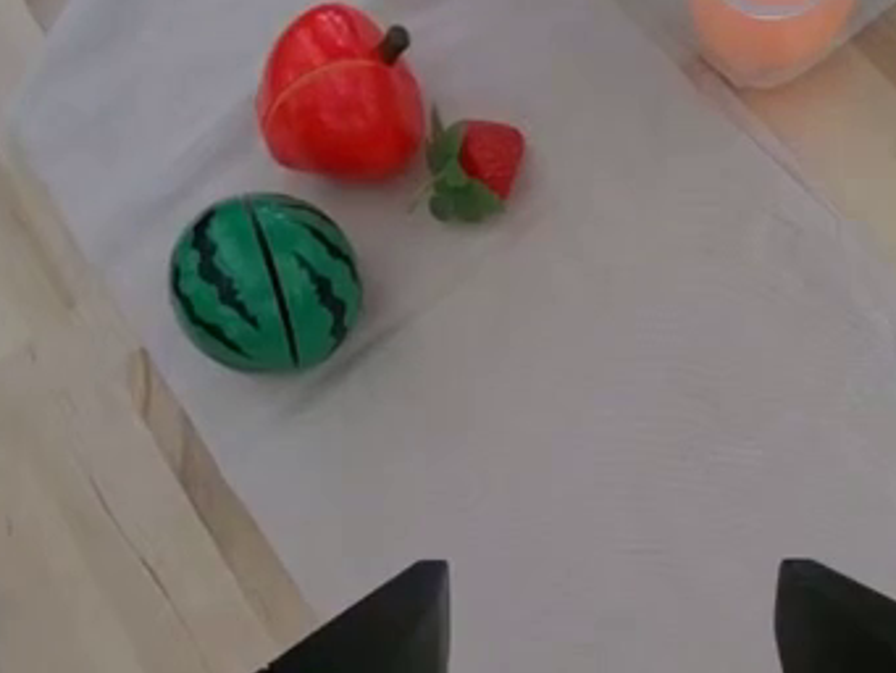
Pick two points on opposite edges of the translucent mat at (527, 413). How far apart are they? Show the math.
True span ≈ 22.6 cm
Edge pixels: (329, 612), (777, 164)
Span in pixels = √((777 - 329)² + (612 - 164)²) = 634 px
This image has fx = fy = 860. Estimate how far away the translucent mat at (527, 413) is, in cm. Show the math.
Distance = focal length × true span / span in pixels = 860 × 22.6 / 634 = 30.7 cm
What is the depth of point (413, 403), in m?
0.311
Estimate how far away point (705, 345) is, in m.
0.298
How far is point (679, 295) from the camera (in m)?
0.303
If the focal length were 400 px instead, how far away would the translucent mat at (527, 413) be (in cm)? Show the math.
Distance = focal length × true span / span in pixels = 400 × 22.6 / 634 = 14.3 cm
